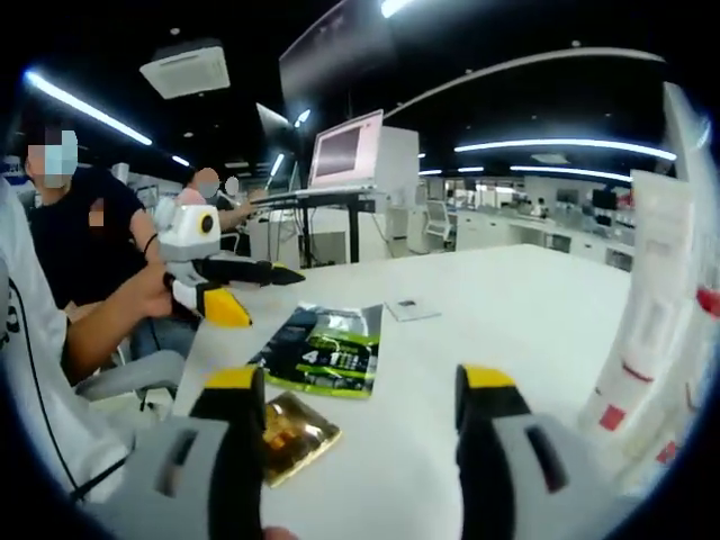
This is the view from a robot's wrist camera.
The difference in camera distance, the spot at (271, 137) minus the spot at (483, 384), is 1.13m.
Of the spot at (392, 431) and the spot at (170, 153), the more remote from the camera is the spot at (170, 153).
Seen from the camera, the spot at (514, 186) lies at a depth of 4.39m.
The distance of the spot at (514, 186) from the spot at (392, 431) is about 5.92m.
